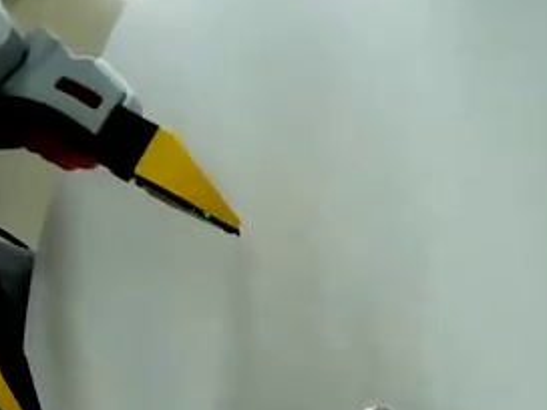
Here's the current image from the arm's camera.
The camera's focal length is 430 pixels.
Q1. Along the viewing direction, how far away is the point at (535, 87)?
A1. Around 21 cm.

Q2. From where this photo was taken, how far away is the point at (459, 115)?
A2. Around 21 cm.

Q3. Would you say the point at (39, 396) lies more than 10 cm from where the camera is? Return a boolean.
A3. True

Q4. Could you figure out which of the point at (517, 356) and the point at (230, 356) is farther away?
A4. The point at (230, 356).

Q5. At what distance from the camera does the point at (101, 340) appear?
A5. Around 21 cm.

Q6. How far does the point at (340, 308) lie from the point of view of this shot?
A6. Around 18 cm.

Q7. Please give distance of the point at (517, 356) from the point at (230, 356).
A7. Around 13 cm.

